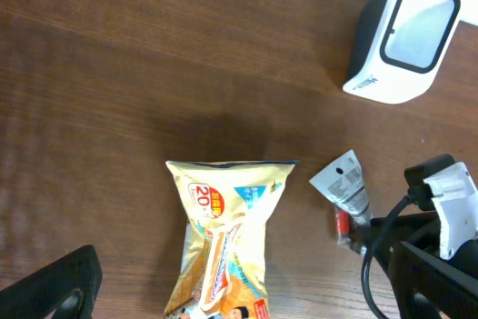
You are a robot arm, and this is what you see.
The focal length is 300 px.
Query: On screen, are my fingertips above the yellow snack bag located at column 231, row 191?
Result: No.
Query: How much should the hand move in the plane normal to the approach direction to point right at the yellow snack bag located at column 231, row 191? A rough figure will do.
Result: The gripper should go 2 centimetres left and 8 centimetres down.
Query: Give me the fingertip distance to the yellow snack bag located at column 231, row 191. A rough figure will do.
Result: 19 centimetres in a straight line.
